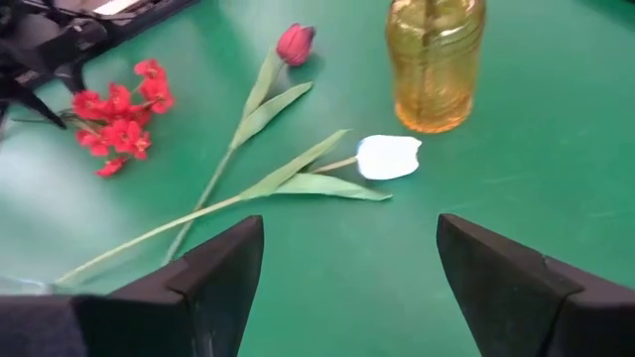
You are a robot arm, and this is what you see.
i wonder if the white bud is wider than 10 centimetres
no
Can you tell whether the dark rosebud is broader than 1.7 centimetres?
yes
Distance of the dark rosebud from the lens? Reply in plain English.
Along the camera's viewing axis, the dark rosebud is 33.6 centimetres out.
